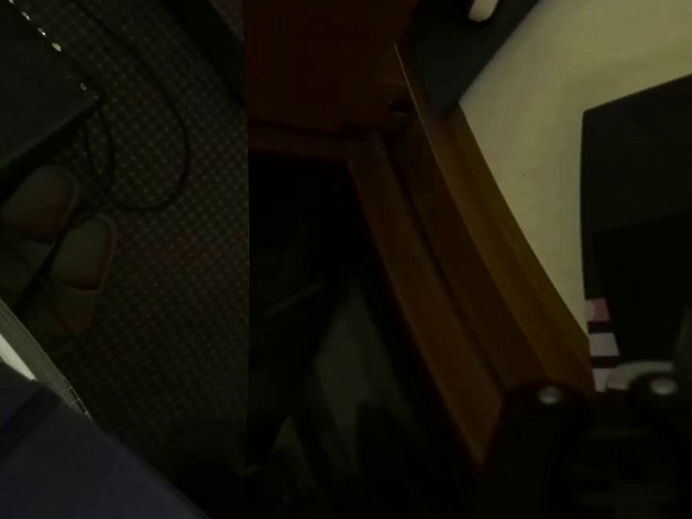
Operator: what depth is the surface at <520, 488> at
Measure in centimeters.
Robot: About 9 cm
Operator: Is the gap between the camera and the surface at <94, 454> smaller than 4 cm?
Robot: No
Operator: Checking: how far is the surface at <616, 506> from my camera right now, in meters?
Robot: About 0.08 m
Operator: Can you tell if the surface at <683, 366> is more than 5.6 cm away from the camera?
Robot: Yes
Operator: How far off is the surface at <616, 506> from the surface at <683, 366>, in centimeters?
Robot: About 6 cm
